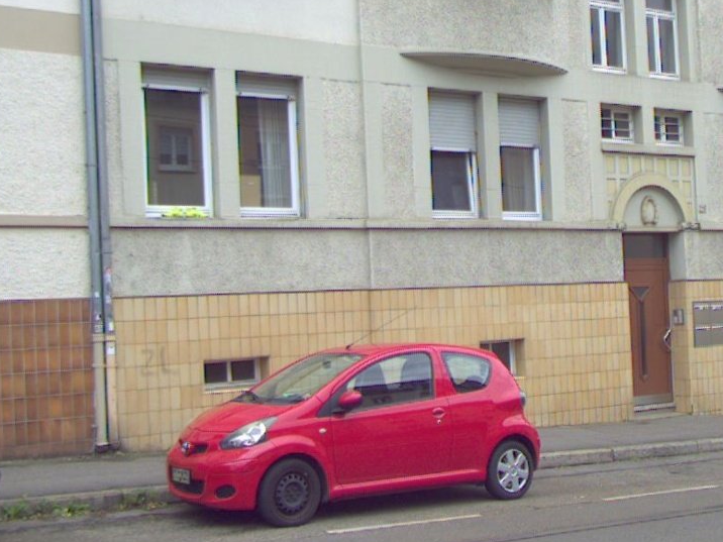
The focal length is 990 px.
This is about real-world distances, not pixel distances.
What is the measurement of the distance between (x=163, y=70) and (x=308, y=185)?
2181mm

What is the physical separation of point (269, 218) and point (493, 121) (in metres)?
3.85

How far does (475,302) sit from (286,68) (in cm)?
392

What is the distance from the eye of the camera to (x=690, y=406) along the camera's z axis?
15424 mm

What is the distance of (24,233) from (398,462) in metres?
4.94

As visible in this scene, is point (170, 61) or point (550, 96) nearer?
point (170, 61)

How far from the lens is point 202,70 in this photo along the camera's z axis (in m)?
12.2

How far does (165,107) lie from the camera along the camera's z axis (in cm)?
1653

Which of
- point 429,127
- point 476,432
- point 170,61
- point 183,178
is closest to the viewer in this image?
point 476,432

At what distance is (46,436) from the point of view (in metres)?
10.9

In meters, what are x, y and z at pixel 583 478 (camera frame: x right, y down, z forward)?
(2.26, 2.04, 9.96)

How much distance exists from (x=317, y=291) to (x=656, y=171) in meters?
6.14

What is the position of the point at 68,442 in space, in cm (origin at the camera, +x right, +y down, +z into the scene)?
(-318, 180, 1098)

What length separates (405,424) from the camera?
28.7 ft

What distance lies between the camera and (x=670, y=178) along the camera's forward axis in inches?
611

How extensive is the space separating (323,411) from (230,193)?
4384mm

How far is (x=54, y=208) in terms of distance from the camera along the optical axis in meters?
11.1

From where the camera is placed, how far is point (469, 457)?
29.9ft

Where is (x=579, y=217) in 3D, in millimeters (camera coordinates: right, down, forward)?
(3207, -759, 14488)

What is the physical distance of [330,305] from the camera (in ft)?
41.3

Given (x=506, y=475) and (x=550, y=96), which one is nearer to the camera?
(x=506, y=475)

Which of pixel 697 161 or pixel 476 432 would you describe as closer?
pixel 476 432

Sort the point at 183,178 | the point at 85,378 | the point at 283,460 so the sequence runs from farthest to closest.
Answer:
the point at 183,178, the point at 85,378, the point at 283,460
